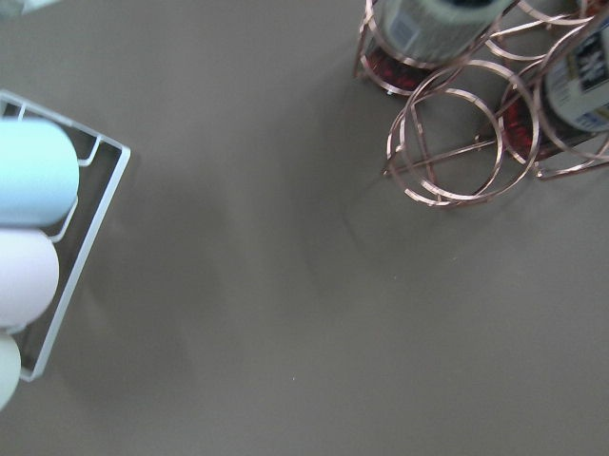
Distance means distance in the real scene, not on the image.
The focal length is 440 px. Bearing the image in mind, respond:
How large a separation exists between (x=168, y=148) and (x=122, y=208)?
7.2 cm

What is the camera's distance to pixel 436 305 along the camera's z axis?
397 mm

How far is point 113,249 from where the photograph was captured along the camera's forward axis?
1.378ft

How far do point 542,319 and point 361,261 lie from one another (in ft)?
0.551

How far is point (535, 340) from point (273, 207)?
26.2 cm

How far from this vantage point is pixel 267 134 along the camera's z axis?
16.14 inches

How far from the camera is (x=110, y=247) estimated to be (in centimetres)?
42.0

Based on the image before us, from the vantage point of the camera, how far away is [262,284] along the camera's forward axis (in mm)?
409

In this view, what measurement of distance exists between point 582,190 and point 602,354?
0.146m

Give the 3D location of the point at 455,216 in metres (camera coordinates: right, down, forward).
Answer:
(0.134, -0.013, 0.396)

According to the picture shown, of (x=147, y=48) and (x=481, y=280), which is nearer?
(x=481, y=280)

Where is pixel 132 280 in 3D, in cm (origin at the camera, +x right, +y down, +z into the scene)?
(-16.3, 4.8, 41.8)

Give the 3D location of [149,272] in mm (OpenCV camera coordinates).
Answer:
(-146, 39, 417)

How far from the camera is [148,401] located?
1.364 feet

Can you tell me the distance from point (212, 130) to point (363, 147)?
14.1cm

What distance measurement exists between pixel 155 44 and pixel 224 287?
0.790ft

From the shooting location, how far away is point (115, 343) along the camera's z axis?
0.420m

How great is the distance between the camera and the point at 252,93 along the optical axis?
1.355 feet

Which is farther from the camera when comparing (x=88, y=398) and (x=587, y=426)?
(x=88, y=398)

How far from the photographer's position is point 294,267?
0.406m
